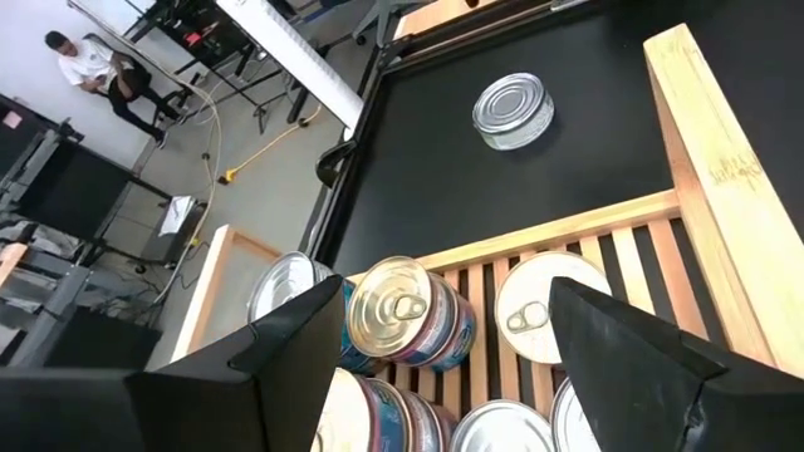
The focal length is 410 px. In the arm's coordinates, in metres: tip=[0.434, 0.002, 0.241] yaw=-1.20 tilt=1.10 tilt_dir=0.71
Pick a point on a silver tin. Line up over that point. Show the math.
Silver tin: pixel (575, 428)
Spot straight below the gripper: (619, 440)
Gap right in the picture ≈ -0.012 m
Gap up in the picture ≈ -0.002 m
Picture right, in the arm's axes = (cos(yaw), sin(yaw)) = (cos(-1.20), sin(-1.20)) = (0.362, -0.932)
Picture up, in the arm's axes = (-sin(yaw), cos(yaw)) = (0.932, 0.362)
Move = gap right × picture right + gap up × picture up = -0.012 × (0.362, -0.932) + (-0.002) × (0.932, 0.362) = (-0.006, 0.010) m
New position = tip + move = (0.434, 0.002) + (-0.006, 0.010) = (0.428, 0.012) m
Length of the move = √((-0.006)² + 0.010²) = 0.012 m
Lined up before moving (within 0.02 m)? 0.012 < 0.02, so yes
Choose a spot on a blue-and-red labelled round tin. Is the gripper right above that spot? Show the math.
Blue-and-red labelled round tin: pixel (390, 419)
Spot straight below the gripper: (619, 440)
Gap right in the picture ≈ -0.114 m
Gap up in the picture ≈ 0.008 m
Picture right, in the arm's axes = (cos(yaw), sin(yaw)) = (cos(-1.20), sin(-1.20)) = (0.362, -0.932)
Picture up, in the arm's axes = (-sin(yaw), cos(yaw)) = (0.932, 0.362)
Move = gap right × picture right + gap up × picture up = -0.114 × (0.362, -0.932) + 0.008 × (0.932, 0.362) = (-0.034, 0.109) m
New position = tip + move = (0.434, 0.002) + (-0.034, 0.109) = (0.400, 0.111) m
Length of the move = √((-0.034)² + 0.109²) = 0.114 m
Lined up (within 0.02 m)? 0.114 ≥ 0.02, so no
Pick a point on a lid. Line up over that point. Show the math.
Lid: pixel (504, 427)
Spot straight below the gripper: (619, 440)
Gap right in the picture ≈ -0.058 m
Gap up in the picture ≈ 0.005 m
Picture right, in the arm's axes = (cos(yaw), sin(yaw)) = (cos(-1.20), sin(-1.20)) = (0.362, -0.932)
Picture up, in the arm's axes = (-sin(yaw), cos(yaw)) = (0.932, 0.362)
Move = gap right × picture right + gap up × picture up = -0.058 × (0.362, -0.932) + 0.005 × (0.932, 0.362) = (-0.016, 0.056) m
New position = tip + move = (0.434, 0.002) + (-0.016, 0.056) = (0.418, 0.058) m
Length of the move = √((-0.016)² + 0.056²) = 0.058 m
Lined up before moving (within 0.02 m)? 0.058 ≥ 0.02, so no
